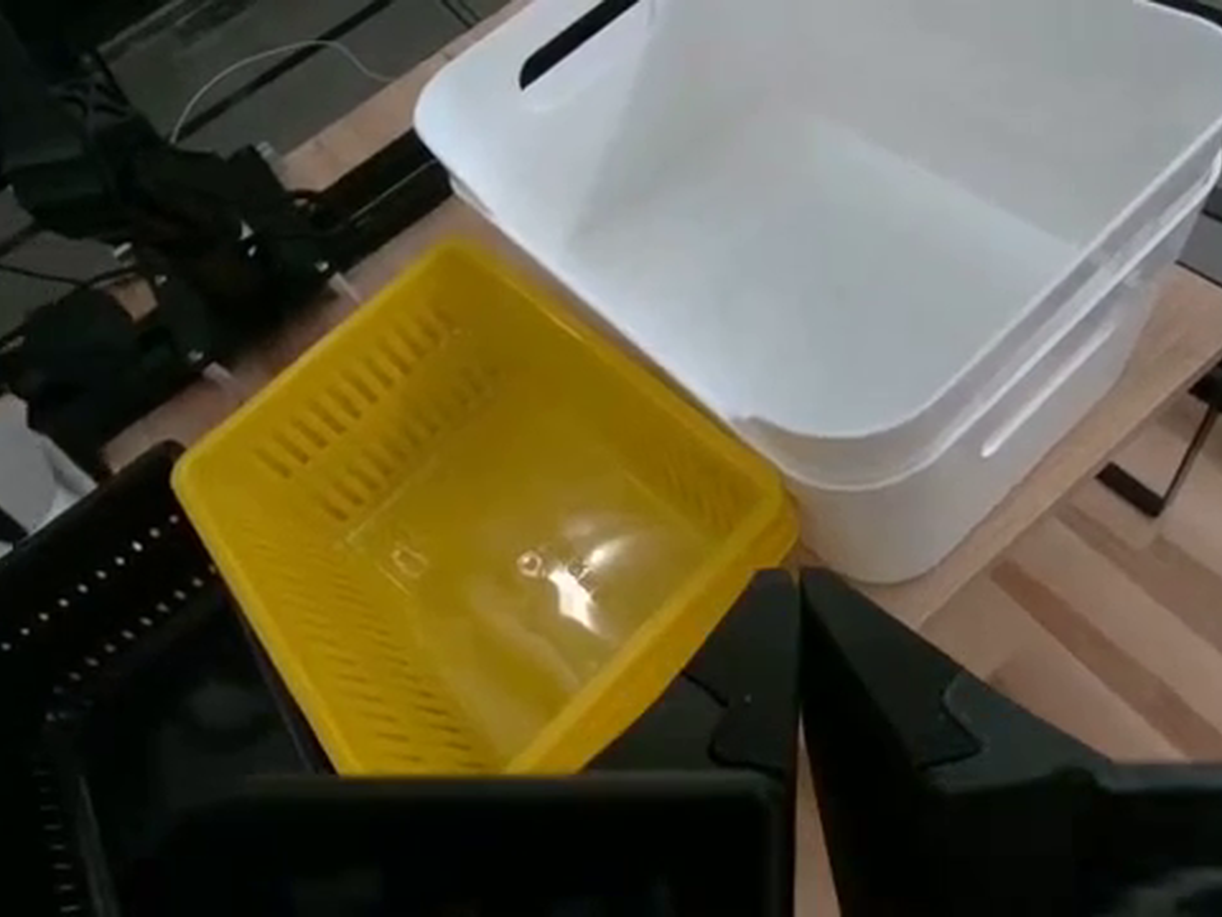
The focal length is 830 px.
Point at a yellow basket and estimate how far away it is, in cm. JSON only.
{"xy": [487, 520], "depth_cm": 27.5}
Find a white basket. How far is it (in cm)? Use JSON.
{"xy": [826, 182], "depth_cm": 30.3}
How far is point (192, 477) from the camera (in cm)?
23.9
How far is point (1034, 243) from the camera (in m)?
0.267
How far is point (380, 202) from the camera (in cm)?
62.4
